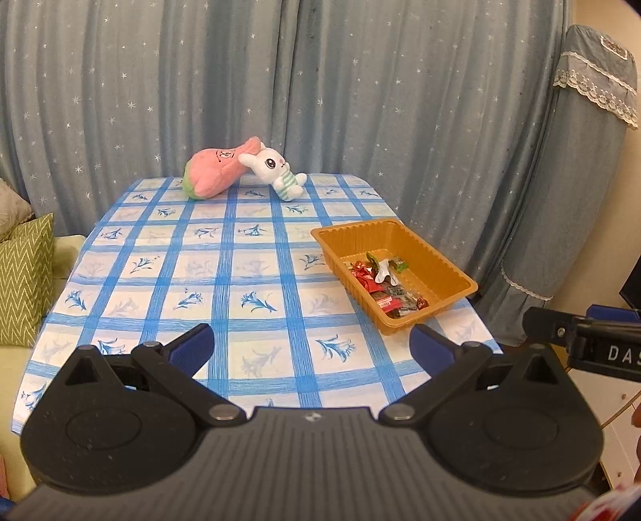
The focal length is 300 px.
Query: Which is closer to where the photo was taken from, the spot at pixel (266, 358) or the spot at pixel (515, 37)?
Result: the spot at pixel (266, 358)
Query: Checking: how far is the spot at pixel (237, 337) from my camera right now?
Result: 0.432 m
Query: what is distance of the spot at pixel (396, 70) to the camera
Result: 0.897 m
